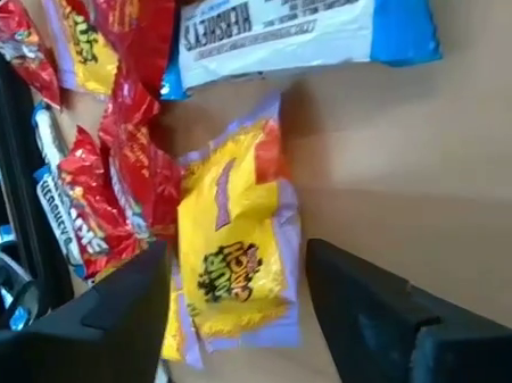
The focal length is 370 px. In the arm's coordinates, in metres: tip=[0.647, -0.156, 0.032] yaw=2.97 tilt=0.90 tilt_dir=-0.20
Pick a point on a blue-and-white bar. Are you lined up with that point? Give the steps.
Blue-and-white bar: pixel (296, 27)
Going straight down, the gripper lands at: (258, 249)
Error right in the picture ≈ -0.001 m
Error up in the picture ≈ 0.063 m
Picture right, in the arm's axes = (cos(yaw), sin(yaw)) = (cos(2.97), sin(2.97)) = (-0.985, 0.171)
Picture up, in the arm's axes = (-sin(yaw), cos(yaw)) = (-0.171, -0.985)
Move = error right × picture right + error up × picture up = -0.001 × (-0.985, 0.171) + 0.063 × (-0.171, -0.985) = (-0.010, -0.062) m
Goal = tip + move = (0.647, -0.156) + (-0.010, -0.062) = (0.637, -0.218) m
Distance to move = √((-0.010)² + (-0.062)²) = 0.063 m
Lined up (within 0.02 m)? 0.063 ≥ 0.02, so no
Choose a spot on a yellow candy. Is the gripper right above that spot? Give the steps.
Yellow candy: pixel (231, 254)
Going straight down, the gripper lands at: (258, 249)
Error right in the picture ≈ -0.008 m
Error up in the picture ≈ -0.003 m
Picture right, in the arm's axes = (cos(yaw), sin(yaw)) = (cos(2.97), sin(2.97)) = (-0.985, 0.171)
Picture up, in the arm's axes = (-sin(yaw), cos(yaw)) = (-0.171, -0.985)
Move = error right × picture right + error up × picture up = -0.008 × (-0.985, 0.171) + (-0.003) × (-0.171, -0.985) = (0.008, 0.002) m
Goal = tip + move = (0.647, -0.156) + (0.008, 0.002) = (0.655, -0.154) m
Distance to move = √(0.008² + 0.002²) = 0.008 m
Lined up (within 0.02 m)? 0.008 < 0.02, so yes
